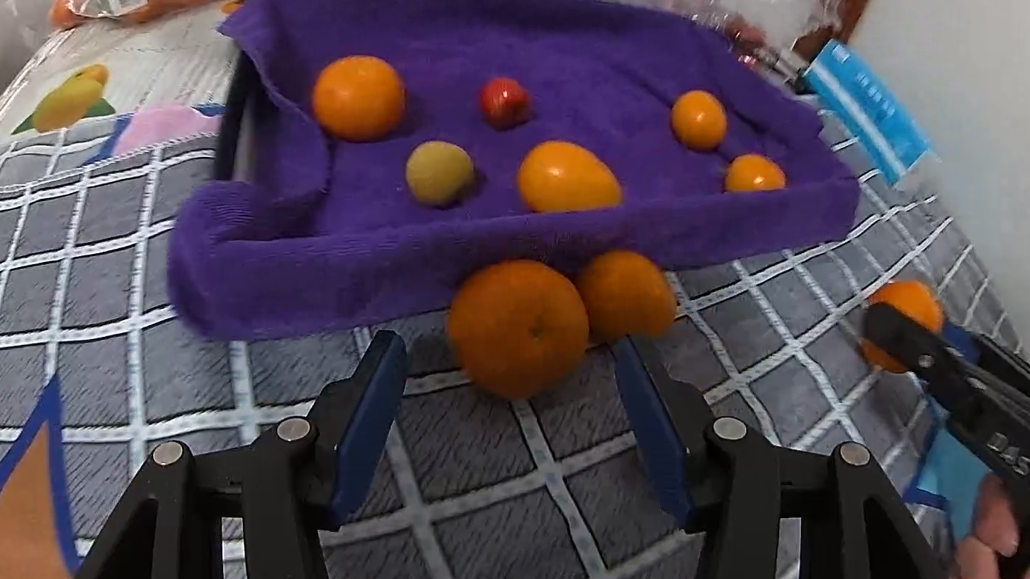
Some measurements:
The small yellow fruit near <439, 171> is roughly 2.6cm across.
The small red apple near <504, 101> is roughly 2.3cm across.
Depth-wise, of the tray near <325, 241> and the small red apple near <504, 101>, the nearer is the tray.
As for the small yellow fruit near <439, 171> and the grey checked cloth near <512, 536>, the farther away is the small yellow fruit.
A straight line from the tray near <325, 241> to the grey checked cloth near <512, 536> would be 9.5cm long.
